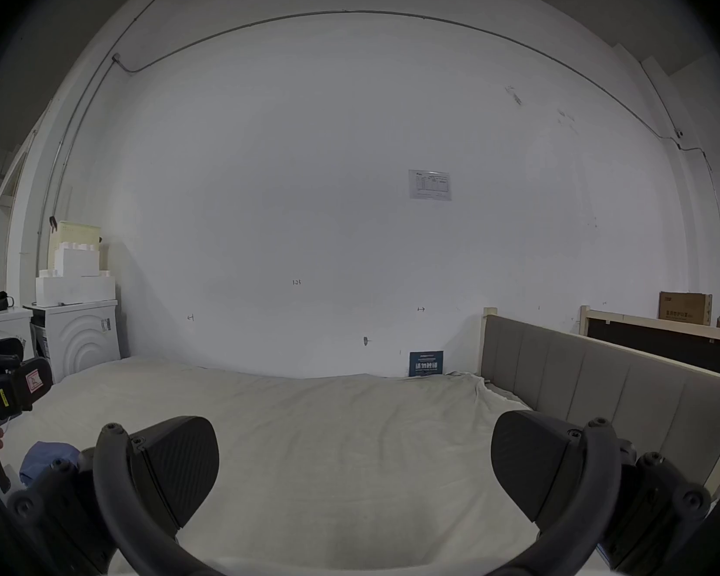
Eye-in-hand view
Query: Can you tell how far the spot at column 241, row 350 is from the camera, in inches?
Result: 46 in or so.
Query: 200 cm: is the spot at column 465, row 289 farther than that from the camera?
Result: No.
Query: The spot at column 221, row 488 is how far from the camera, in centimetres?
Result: I'd say 37 cm.
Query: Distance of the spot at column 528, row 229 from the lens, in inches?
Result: Its depth is about 47 in.
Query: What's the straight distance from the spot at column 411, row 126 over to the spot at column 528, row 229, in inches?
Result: approx 35 in
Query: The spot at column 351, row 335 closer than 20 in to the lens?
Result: No.
